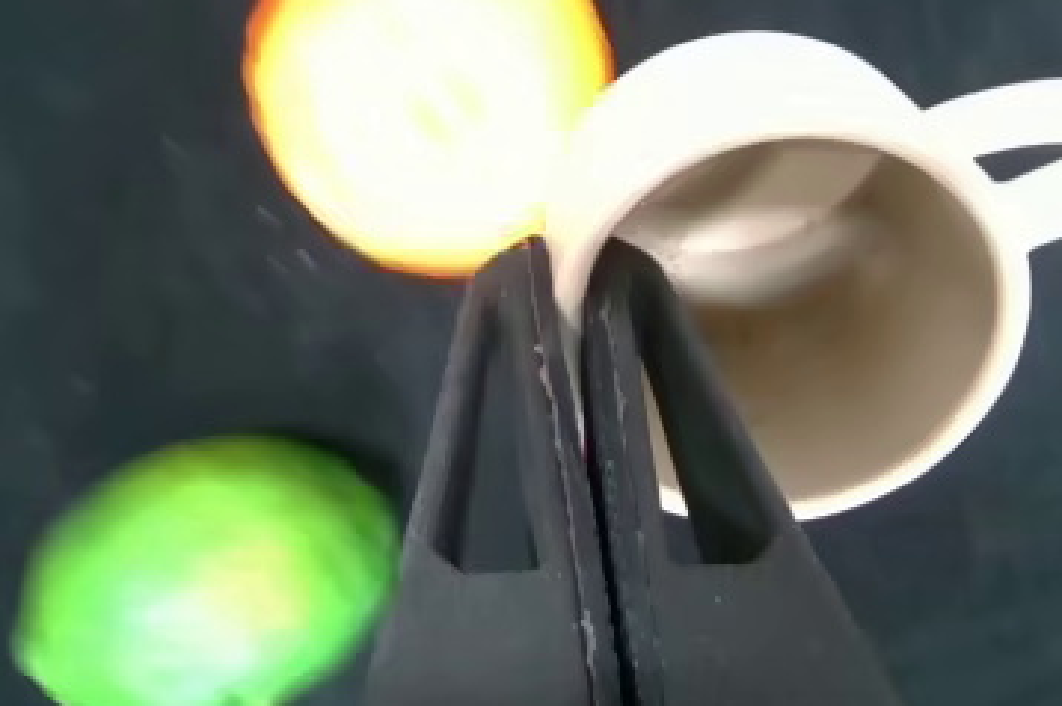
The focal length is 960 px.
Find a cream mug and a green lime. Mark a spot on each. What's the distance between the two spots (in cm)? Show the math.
Cream mug: pixel (826, 262), depth ≈ 13.0 cm
Green lime: pixel (206, 582), depth ≈ 19.2 cm
Gap across the image ≈ 11.9 cm
Depth gap = 19.2 − 13.0 = 6.2 cm
Distance = √(gap across the image² + depth gap²) = √(11.9² + 6.2²) = 13.4 cm
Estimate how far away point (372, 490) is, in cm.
23.1
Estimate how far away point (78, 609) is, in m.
0.195
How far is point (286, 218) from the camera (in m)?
0.232
